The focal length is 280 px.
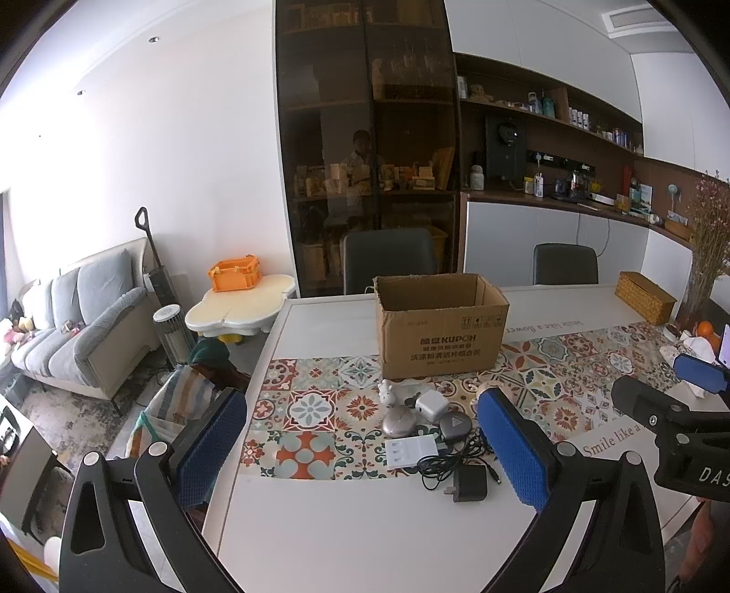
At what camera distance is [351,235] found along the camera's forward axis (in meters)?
1.087

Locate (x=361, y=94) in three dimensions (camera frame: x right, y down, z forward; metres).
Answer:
(-0.005, -0.970, 0.991)

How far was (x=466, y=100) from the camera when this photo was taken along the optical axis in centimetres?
106.4

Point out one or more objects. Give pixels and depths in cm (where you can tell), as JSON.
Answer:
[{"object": "sofa", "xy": [82, 319]}, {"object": "low cream table", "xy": [242, 306], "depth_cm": 137.4}]

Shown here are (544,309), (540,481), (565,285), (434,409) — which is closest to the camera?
(540,481)

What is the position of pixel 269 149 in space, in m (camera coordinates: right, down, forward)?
(-0.543, -0.940, 1.387)

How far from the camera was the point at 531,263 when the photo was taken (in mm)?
1254

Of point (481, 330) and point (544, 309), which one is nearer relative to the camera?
point (481, 330)

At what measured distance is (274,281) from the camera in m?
1.639

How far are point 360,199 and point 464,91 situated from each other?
2.818 feet

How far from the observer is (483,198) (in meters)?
1.121

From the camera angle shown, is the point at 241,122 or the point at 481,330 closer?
the point at 481,330

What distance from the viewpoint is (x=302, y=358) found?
59.7 centimetres

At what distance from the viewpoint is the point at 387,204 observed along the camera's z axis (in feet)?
4.430

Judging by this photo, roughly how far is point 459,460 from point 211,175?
186.1 cm

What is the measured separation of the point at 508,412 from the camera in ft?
0.276

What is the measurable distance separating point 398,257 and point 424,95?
82.1cm

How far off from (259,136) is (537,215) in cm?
158.6
